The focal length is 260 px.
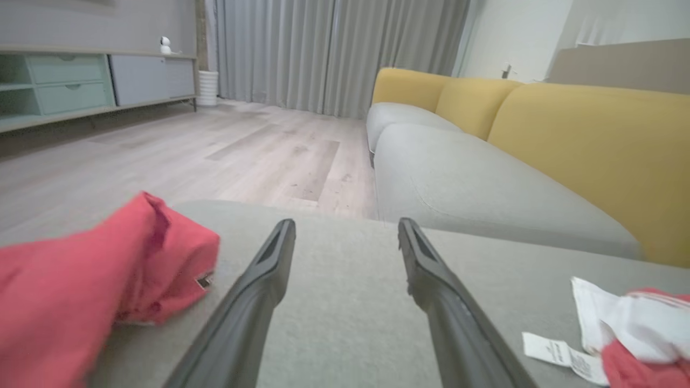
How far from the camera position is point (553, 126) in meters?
1.002

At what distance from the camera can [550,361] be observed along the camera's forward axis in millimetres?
209

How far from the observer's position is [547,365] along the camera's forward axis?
0.678 ft

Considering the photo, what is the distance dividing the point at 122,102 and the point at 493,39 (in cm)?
297.6

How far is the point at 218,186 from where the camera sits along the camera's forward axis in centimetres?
123.3

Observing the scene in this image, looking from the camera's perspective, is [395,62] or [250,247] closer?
[250,247]

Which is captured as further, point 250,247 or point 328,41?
point 328,41

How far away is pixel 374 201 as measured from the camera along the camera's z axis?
1.359 m

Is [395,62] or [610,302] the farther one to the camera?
[395,62]

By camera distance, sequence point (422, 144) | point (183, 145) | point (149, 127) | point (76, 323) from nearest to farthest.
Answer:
point (76, 323) → point (422, 144) → point (183, 145) → point (149, 127)

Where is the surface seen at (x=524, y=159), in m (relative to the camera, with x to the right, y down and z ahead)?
(0.791, -0.209, 1.151)

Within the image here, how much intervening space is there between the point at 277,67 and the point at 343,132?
1505 mm

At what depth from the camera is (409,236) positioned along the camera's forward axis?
9.4cm

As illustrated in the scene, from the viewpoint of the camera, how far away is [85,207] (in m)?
0.935

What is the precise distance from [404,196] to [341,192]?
2.348 feet

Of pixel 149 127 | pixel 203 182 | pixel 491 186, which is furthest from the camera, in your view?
pixel 149 127

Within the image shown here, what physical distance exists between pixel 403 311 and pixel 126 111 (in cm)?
294.4

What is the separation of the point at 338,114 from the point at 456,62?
62.09 inches

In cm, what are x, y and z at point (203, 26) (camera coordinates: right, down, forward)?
(-145.0, -184.5, 262.7)

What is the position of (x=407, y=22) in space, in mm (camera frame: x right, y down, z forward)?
(743, -2185, 3085)

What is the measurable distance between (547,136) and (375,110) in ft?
4.738

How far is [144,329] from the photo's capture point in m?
0.198

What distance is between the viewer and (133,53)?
1.714 m
